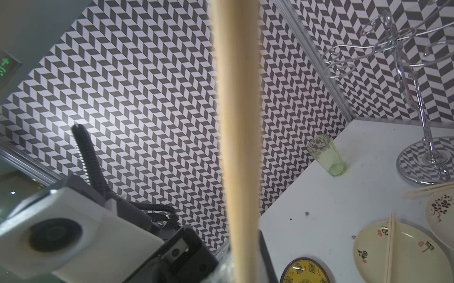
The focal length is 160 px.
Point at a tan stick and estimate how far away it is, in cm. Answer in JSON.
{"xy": [235, 14], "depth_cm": 4.5}
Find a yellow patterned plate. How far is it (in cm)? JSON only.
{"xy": [303, 270], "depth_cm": 43.3}
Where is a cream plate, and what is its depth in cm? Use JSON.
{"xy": [420, 260], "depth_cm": 30.5}
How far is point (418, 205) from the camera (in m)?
0.361
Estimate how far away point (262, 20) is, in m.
0.574
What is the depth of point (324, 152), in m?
0.521
